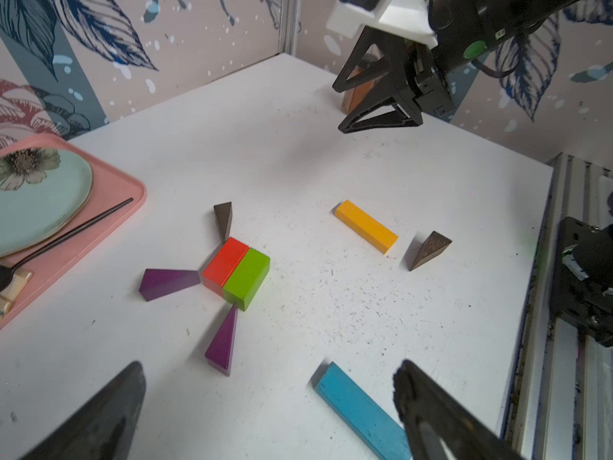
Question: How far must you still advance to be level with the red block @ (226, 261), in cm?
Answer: Close to 19.4 cm.

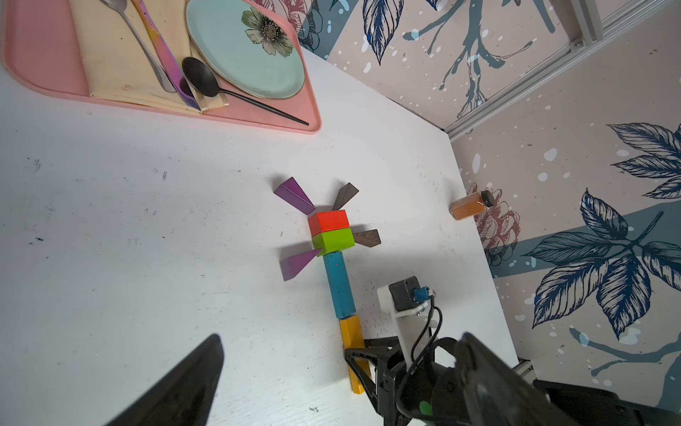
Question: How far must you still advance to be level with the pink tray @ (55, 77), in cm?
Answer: Close to 22.2 cm.

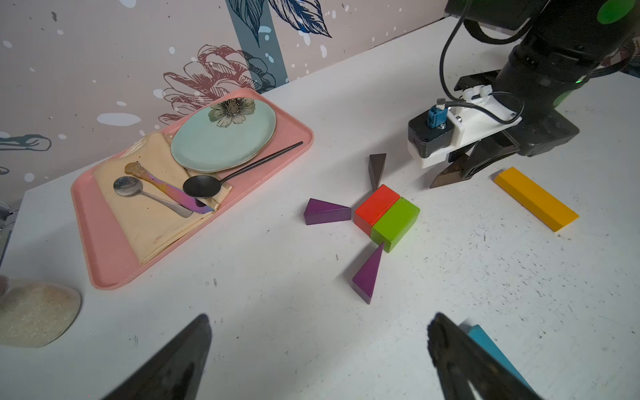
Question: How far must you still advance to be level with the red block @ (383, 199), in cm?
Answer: Close to 20.2 cm.

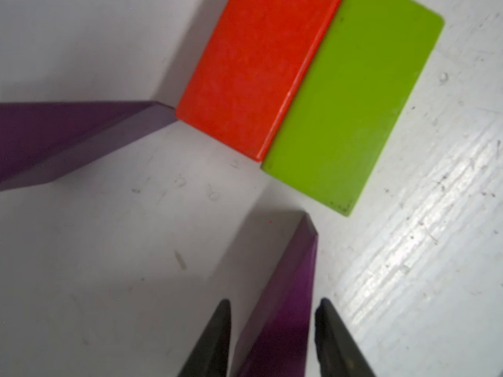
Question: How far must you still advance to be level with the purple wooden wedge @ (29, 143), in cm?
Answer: Close to 1.1 cm.

